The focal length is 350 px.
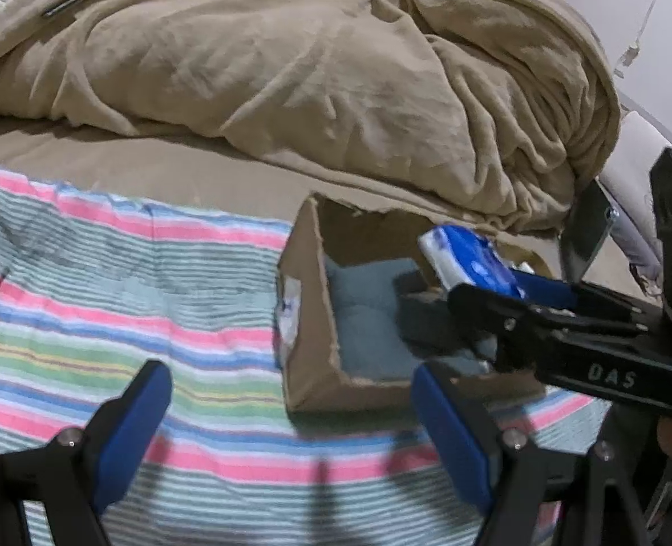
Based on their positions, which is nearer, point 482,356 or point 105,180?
point 482,356

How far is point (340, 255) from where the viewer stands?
0.846ft

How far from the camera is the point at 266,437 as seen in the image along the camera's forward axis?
175 mm

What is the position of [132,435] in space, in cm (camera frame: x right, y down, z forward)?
(-5.4, 4.5, 7.6)

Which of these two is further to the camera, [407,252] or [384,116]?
[384,116]

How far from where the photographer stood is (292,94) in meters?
0.337

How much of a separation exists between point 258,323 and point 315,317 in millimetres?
64

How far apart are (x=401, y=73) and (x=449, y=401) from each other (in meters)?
0.395

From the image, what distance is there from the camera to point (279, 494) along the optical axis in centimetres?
15.7

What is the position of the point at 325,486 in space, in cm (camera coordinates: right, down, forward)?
(-0.2, 12.0, 17.1)

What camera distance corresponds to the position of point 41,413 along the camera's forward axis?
0.130 m

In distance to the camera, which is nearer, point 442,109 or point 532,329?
point 532,329

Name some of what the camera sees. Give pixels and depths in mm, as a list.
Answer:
- pack (469, 257): 181 mm
- grey cloth (372, 316): 197 mm
- box (309, 339): 176 mm
- striped towel (75, 316): 174 mm
- heaped tan blanket (292, 77): 327 mm

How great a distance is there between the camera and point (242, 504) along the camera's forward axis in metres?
0.144

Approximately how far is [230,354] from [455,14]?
553 mm

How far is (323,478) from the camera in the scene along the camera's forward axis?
0.174 meters

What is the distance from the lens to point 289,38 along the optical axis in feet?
1.070

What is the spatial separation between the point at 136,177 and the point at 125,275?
0.447 feet
